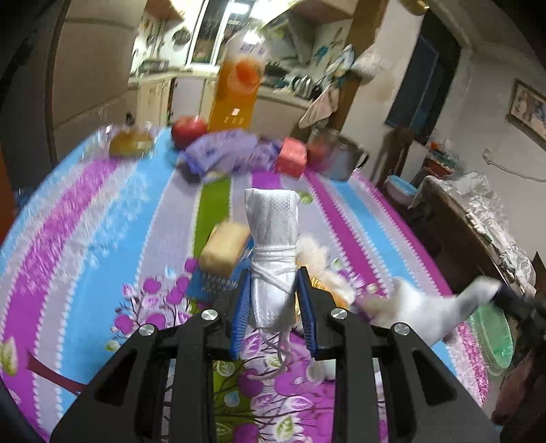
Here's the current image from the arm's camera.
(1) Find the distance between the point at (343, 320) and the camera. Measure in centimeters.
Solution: In this image, the depth of the point at (343, 320) is roughly 7 centimeters.
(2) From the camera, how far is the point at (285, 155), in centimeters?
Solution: The point at (285, 155) sits 40 centimeters from the camera.
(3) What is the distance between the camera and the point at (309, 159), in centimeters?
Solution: The camera is separated from the point at (309, 159) by 47 centimeters.
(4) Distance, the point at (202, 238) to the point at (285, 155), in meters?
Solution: The Euclidean distance from the point at (202, 238) to the point at (285, 155) measures 0.24 meters.
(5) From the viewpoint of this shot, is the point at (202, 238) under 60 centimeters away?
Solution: Yes
